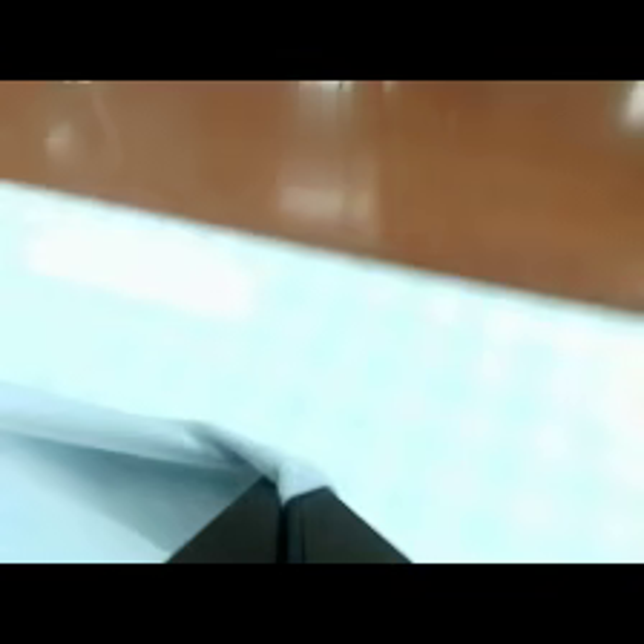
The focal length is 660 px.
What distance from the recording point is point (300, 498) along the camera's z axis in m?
0.169

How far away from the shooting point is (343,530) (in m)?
0.147

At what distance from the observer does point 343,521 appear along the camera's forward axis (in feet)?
0.498
